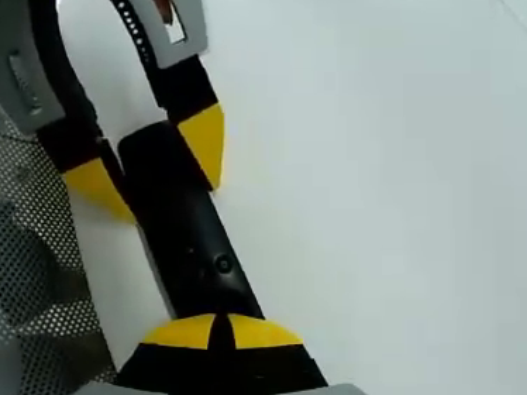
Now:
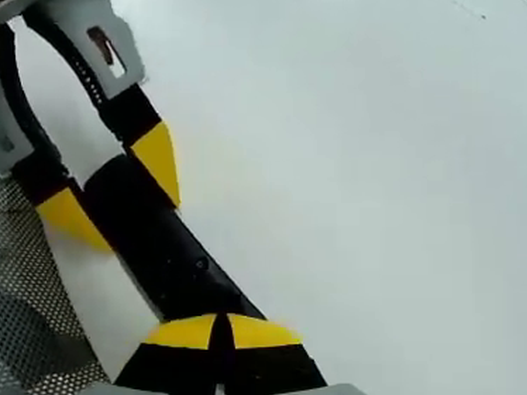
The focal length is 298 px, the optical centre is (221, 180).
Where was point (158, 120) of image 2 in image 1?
[214, 101]
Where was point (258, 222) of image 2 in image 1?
[290, 225]
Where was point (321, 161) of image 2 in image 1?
[368, 176]
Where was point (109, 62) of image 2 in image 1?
[167, 24]
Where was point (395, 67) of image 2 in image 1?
[461, 92]
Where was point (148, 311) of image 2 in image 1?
[158, 295]
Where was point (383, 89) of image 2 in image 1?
[445, 114]
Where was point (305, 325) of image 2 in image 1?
[308, 338]
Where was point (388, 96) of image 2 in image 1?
[447, 123]
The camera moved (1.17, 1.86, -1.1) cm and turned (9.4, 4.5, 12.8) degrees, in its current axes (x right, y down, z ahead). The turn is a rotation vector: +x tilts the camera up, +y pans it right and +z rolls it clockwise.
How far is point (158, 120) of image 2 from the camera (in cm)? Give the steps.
Same point in image 1: (214, 101)
Lens distortion: small
Corrected for the turn = (214, 101) rotated by (-9.4, -4.5, -12.8) degrees = (180, 157)
Disparity in y = 157 - 120 = 37 px
Pixels from centre = 157 - 180 = -23 px
Depth = (focal length · move down - pixels from centre · move ahead) / disparity = (298 · 1.86 - (-23) · (-1.1)) / 37 = (554.28 - 25.3) / 37 = 528.98 / 37 = 14.3 cm
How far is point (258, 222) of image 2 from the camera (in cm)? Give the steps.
Same point in image 1: (290, 225)
Lens distortion: small
Corrected for the turn = (290, 225) rotated by (-9.4, -4.5, -12.8) degrees = (282, 261)
Disparity in y = 261 - 222 = 39 px
Pixels from centre = 261 - 180 = 81 px
Depth = (focal length · move down - pixels from centre · move ahead) / disparity = (298 · 1.86 - 81 · (-1.1)) / 39 = (554.28 - (-89.1)) / 39 = 643.38 / 39 = 16.5 cm
